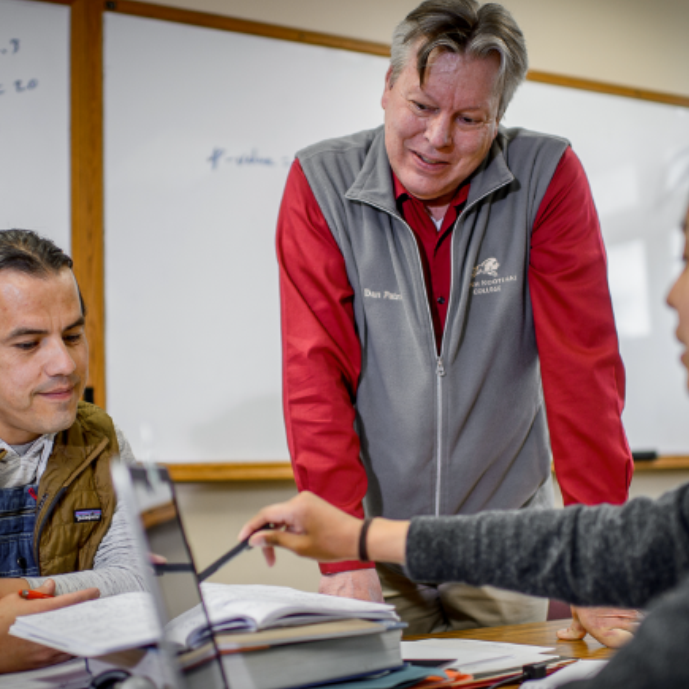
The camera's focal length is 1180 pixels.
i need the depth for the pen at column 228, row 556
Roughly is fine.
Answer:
It's about 1.3 m away.
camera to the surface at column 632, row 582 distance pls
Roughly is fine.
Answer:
It's roughly 1.2 m from the lens.
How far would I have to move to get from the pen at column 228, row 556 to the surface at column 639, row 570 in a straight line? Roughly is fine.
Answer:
It comes to 0.4 m.
